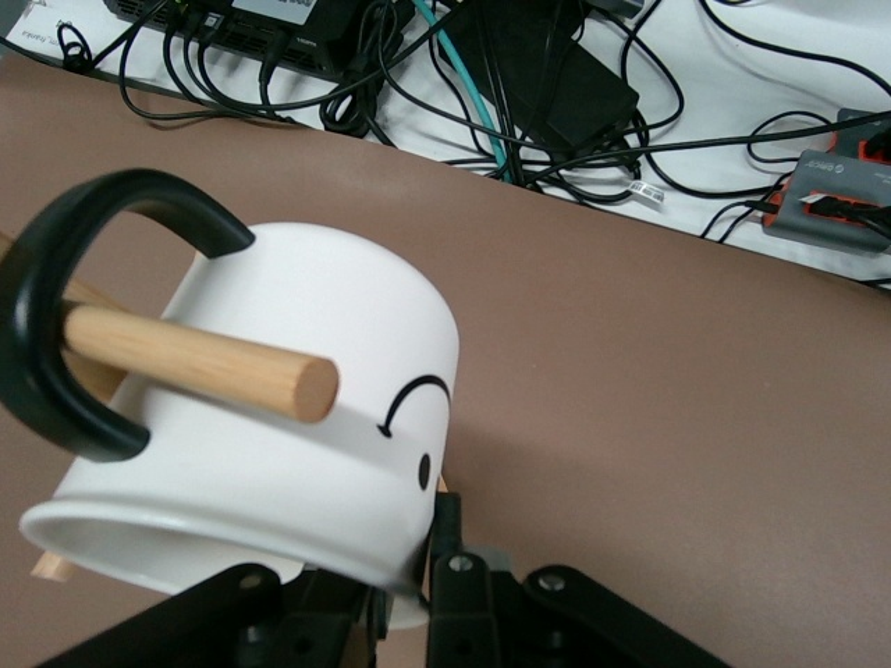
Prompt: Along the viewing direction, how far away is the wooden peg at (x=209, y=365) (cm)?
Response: 8.4 cm.

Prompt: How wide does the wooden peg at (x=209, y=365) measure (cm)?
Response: 1.1 cm.

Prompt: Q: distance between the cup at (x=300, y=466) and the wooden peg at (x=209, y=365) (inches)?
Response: 1.3 in.

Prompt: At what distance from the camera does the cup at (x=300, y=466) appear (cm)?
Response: 10.7 cm.

